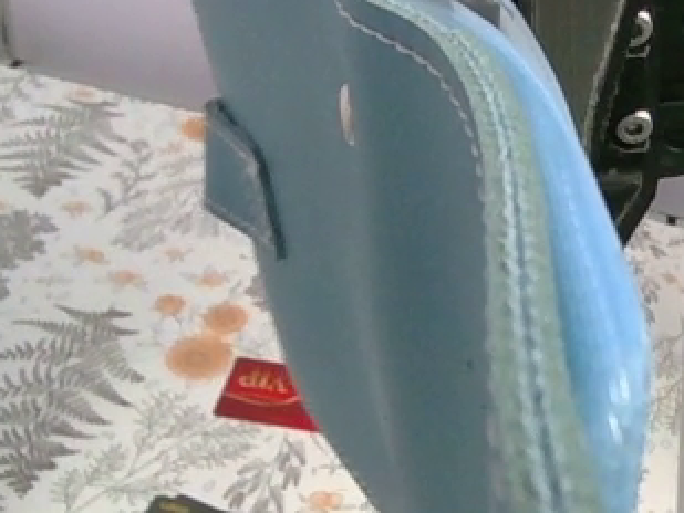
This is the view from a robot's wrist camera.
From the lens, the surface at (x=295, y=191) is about 13.8 cm away.
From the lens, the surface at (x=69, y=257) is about 72.3 cm away.
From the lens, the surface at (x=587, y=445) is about 7.9 cm away.
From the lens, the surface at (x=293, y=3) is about 12.5 cm away.
